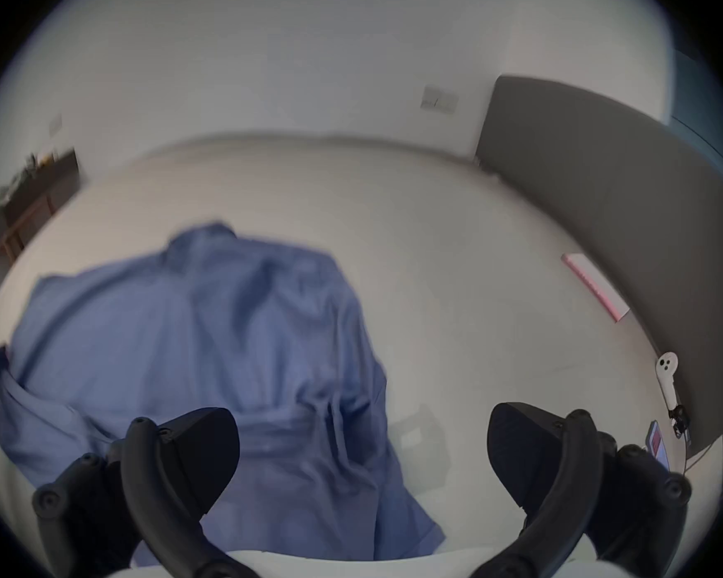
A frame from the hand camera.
(1) Which of the two, the spot at pixel <510, 253> or the spot at pixel <402, 255>, is further from the camera? Use a full sentence.
Solution: Of the spot at pixel <510, 253> and the spot at pixel <402, 255>, the camera is farther from the spot at pixel <510, 253>.
(2) how far between the spot at pixel <479, 244> and the spot at pixel <356, 505>
Use a full sentence.
Solution: The direct distance between the spot at pixel <479, 244> and the spot at pixel <356, 505> works out to 41.0 centimetres.
(3) Estimate the camera's range to the spot at pixel <523, 367>. Answer in a sentence.
Solution: The distance from the camera to the spot at pixel <523, 367> comes out to 21.3 centimetres.
(4) The spot at pixel <452, 263> from the spot at pixel <402, 255>, distance? Use a full sentence.
Solution: The spot at pixel <452, 263> and the spot at pixel <402, 255> are 7.7 centimetres apart.
(5) depth of the spot at pixel <356, 505>
Use a full sentence.
Solution: The distance between the lens and the spot at pixel <356, 505> is 12.3 centimetres.
(6) Please give distance of the spot at pixel <357, 162> from the spot at pixel <510, 253>. Use a full sentence.
Solution: The straight-line distance between the spot at pixel <357, 162> and the spot at pixel <510, 253> is 47.9 centimetres.
